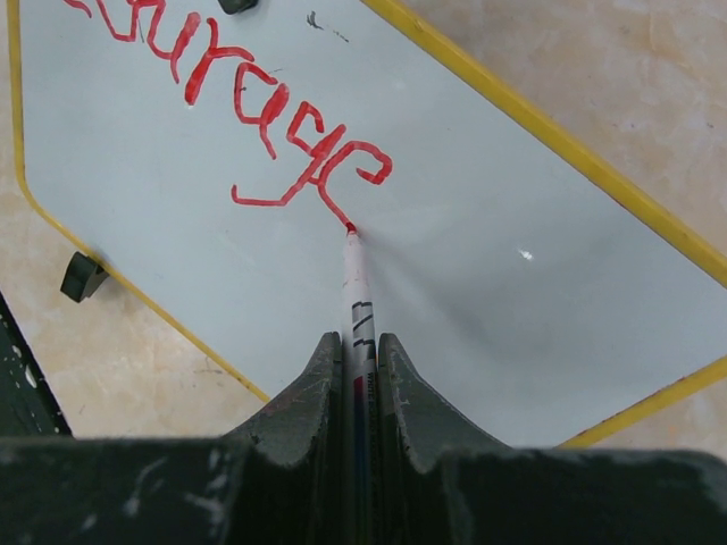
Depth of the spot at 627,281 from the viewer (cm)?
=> 14.7 centimeters
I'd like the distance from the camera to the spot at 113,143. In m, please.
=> 0.227 meters
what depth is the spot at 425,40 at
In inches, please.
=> 5.5 inches
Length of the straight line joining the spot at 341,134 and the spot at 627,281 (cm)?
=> 10.4 centimeters
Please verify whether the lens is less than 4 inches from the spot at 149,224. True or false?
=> False
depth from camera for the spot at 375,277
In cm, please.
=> 19.5 centimeters
